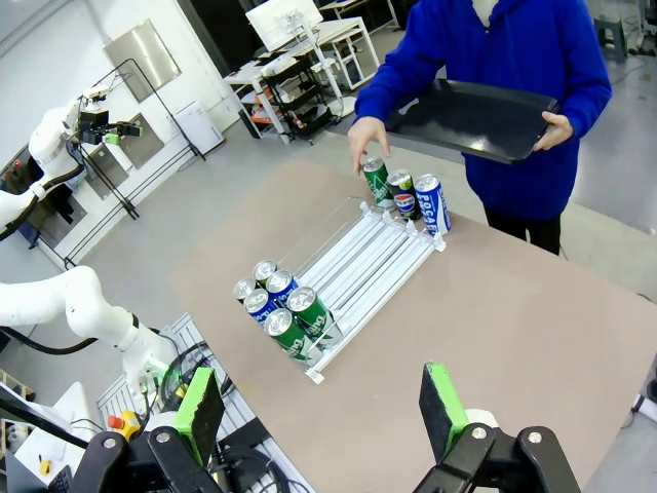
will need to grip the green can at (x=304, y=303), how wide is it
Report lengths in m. Probably around 0.052 m.
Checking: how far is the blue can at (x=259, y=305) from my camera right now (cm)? 64.8 cm, roughly.
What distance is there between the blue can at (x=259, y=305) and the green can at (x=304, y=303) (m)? Estimated: 0.093 m.
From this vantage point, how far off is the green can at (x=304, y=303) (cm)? Roughly 60.7 cm from the viewpoint.
